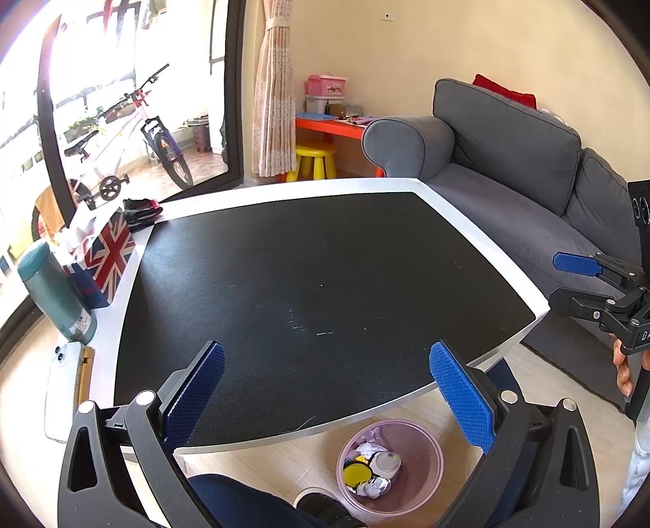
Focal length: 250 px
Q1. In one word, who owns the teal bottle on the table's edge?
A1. Unknown

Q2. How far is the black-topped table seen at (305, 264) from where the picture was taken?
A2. About 0.375 m

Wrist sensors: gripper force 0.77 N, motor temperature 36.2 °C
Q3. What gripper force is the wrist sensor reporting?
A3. 0.77 N

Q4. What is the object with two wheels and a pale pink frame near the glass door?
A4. It is a bicycle.

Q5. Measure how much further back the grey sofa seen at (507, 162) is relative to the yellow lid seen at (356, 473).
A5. About 0.375 m

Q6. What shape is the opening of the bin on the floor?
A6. The bin's opening is round.

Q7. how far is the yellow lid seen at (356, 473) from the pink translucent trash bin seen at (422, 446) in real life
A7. About 0.174 m

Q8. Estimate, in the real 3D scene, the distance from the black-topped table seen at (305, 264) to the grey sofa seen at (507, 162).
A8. About 1.085 m

